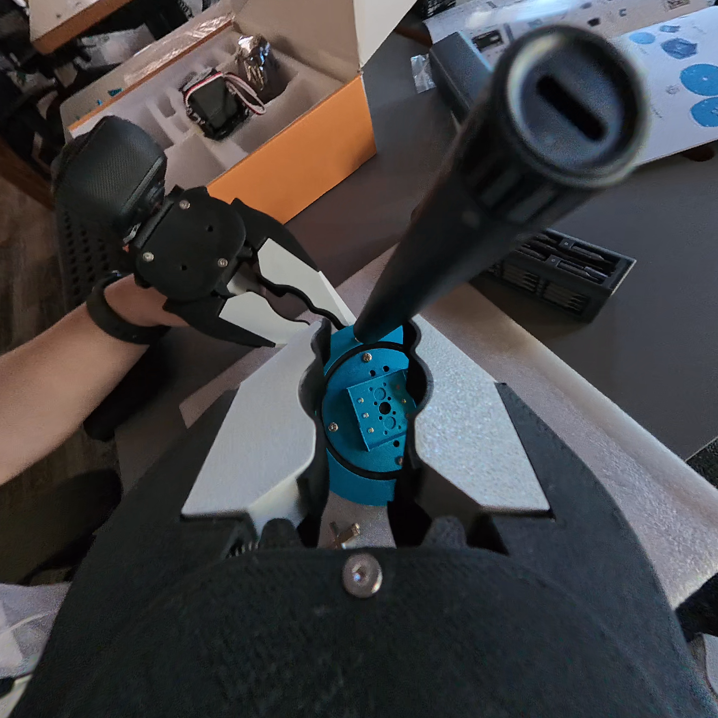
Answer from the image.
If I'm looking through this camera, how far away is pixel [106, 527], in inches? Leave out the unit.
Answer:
2.5
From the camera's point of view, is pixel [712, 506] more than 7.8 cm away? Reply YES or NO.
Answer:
YES.
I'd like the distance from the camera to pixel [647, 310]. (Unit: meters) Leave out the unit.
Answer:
0.237
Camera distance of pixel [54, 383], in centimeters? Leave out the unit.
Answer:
29.1
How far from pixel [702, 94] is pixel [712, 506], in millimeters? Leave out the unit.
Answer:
354
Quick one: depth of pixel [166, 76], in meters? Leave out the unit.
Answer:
0.466
